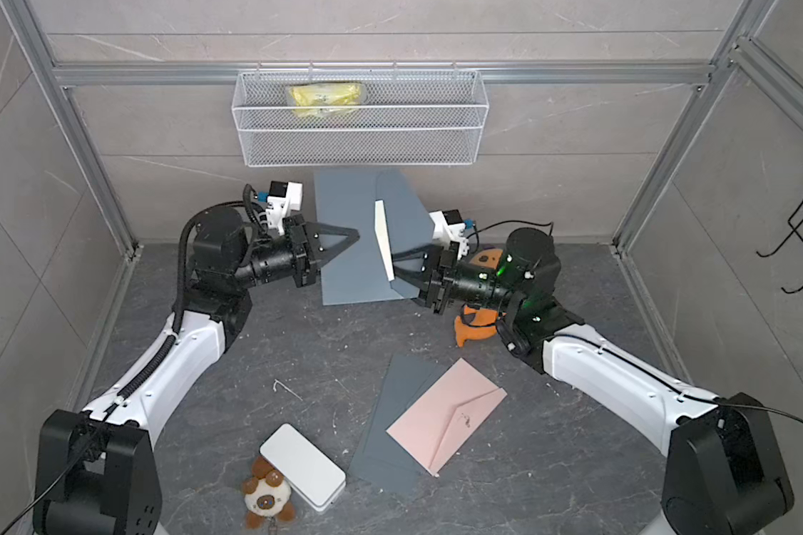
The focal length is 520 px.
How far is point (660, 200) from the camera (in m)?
1.144
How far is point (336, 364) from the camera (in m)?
1.022
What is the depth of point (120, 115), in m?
1.021
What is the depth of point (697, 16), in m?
0.877
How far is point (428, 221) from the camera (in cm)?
75.2
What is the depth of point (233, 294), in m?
0.670
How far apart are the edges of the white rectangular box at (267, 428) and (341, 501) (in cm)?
16.9
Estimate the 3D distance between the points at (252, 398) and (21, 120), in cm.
62.1
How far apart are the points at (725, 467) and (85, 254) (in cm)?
111.6
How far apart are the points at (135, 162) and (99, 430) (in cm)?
77.3
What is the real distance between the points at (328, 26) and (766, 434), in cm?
82.3
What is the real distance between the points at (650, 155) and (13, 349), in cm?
127.4
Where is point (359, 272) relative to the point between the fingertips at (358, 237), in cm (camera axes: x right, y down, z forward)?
0.1, 5.0, -2.6
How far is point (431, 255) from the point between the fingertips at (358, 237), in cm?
10.9
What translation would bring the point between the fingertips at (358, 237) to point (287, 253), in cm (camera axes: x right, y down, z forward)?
-9.4, 2.5, -4.9
